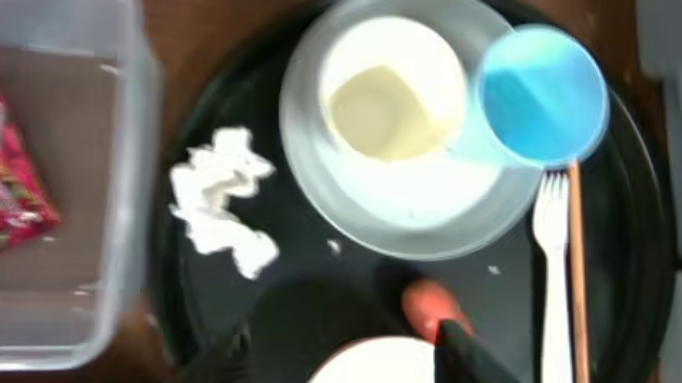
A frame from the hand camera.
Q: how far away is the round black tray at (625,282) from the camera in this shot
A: 34.4 cm
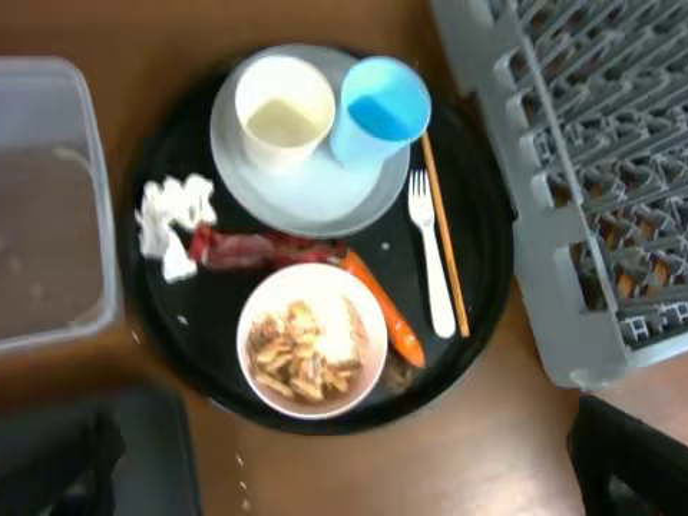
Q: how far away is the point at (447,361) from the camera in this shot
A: 43.6 cm
